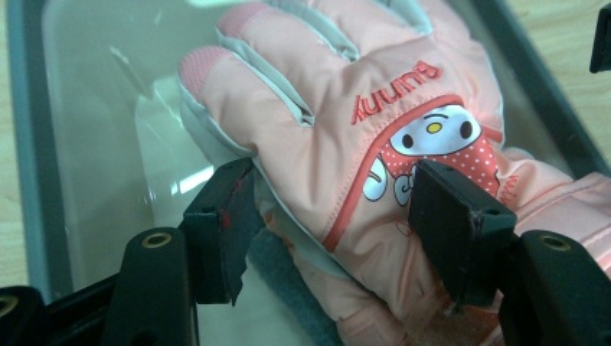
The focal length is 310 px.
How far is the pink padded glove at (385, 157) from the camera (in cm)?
10.1
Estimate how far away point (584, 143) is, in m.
0.123
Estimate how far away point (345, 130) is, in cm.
9.5
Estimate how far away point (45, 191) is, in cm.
9.1
